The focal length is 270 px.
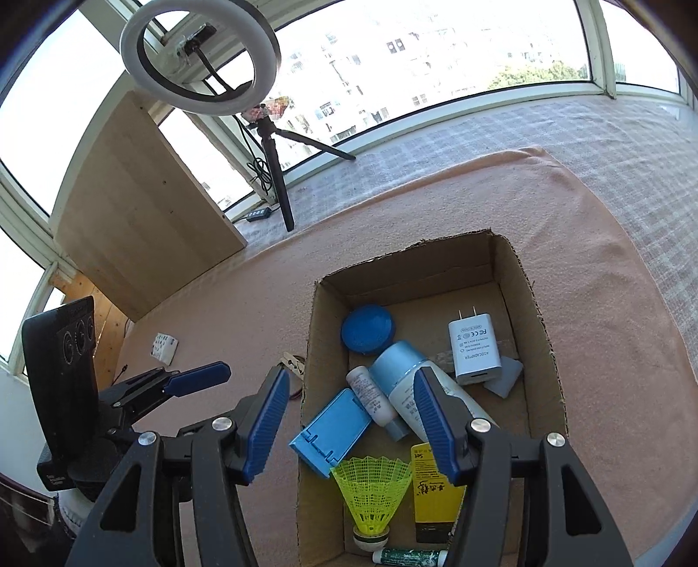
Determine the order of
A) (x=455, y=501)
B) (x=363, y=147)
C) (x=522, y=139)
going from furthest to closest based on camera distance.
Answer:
(x=363, y=147) > (x=522, y=139) > (x=455, y=501)

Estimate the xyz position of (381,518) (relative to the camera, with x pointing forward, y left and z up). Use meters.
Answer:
(0.145, -0.022, -0.153)

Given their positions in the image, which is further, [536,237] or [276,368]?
[536,237]

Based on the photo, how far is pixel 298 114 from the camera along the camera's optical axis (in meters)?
0.439

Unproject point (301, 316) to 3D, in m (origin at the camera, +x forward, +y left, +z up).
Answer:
(0.325, 0.060, -0.017)

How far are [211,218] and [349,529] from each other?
513 millimetres

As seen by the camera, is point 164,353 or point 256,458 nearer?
point 256,458

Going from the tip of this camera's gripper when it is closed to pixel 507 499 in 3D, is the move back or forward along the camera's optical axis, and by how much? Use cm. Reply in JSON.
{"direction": "back", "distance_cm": 8.6}

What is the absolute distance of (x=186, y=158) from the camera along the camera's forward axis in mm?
451

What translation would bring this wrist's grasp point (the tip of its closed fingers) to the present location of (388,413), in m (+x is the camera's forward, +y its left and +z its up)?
(0.070, -0.029, -0.051)

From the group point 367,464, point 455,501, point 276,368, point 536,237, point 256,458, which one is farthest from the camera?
point 536,237

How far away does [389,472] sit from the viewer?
0.164 m

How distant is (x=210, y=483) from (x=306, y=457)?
0.128 m

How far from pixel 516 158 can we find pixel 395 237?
222 mm

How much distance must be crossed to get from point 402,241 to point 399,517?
0.285 m

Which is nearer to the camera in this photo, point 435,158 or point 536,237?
point 536,237

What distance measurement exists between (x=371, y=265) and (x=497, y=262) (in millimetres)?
111

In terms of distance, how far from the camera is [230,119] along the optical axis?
393 millimetres

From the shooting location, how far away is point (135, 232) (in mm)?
440

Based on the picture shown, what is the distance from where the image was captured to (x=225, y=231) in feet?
1.516

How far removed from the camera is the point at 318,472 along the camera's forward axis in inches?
6.39

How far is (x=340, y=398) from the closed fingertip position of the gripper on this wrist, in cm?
9.2

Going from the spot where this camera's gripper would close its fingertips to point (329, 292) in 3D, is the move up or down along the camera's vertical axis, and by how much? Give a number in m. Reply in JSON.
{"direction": "up", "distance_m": 0.047}

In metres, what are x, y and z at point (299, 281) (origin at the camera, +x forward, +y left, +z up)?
(0.359, 0.068, 0.029)

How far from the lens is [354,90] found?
40.5 cm

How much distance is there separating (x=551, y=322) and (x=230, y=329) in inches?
16.03

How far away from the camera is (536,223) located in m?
0.235
